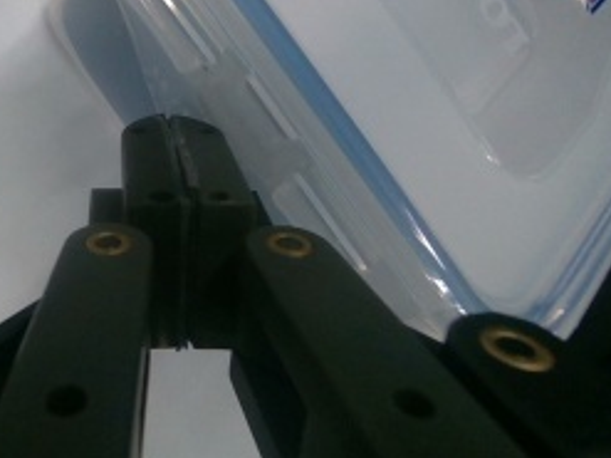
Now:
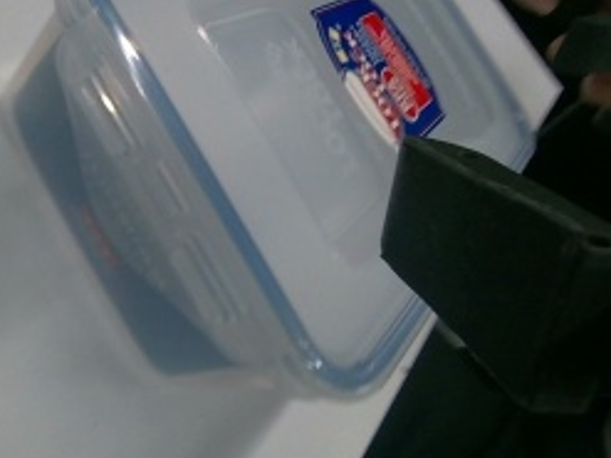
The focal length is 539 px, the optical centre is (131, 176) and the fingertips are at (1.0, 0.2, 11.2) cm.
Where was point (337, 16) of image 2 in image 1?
out of view
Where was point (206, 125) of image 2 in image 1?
[305, 7]
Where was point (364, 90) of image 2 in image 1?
out of view
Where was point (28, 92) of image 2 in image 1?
out of view
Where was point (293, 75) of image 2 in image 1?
out of view
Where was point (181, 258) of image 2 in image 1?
[288, 197]
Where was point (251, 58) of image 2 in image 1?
out of view
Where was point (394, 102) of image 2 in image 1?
out of view
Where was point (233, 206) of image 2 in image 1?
[352, 120]
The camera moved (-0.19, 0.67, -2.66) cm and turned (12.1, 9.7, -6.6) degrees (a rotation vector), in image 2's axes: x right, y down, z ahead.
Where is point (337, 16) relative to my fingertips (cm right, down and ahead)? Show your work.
In image 1: out of view, so can't triangulate
Estimated depth ≈ 17.0 cm
Right of the camera = (x - centre x) × depth / focal length = (337 - 131) × 17.0 / 539 = 6.5 cm
Down from the camera = (y - centre y) × depth / focal length = (16 - 176) × 17.0 / 539 = -5.0 cm
From the fingertips = (right, down, depth) - fingertips = (6.5, -5.0, 17.0) - (1.0, 0.2, 11.2) = (5.5, -5.2, 5.8) cm
Is that point where the fingertips would close? no
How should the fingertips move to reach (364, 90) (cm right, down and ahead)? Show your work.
In image 1: out of view, so can't triangulate
Estimated depth ≈ 16.2 cm
Right of the camera = (x - centre x) × depth / focal length = (364 - 131) × 16.2 / 539 = 7.0 cm
Down from the camera = (y - centre y) × depth / focal length = (90 - 176) × 16.2 / 539 = -2.6 cm
From the fingertips = (right, down, depth) - fingertips = (7.0, -2.6, 16.2) - (1.0, 0.2, 11.2) = (6.0, -2.8, 5.0) cm
Is that point where the fingertips would close? no
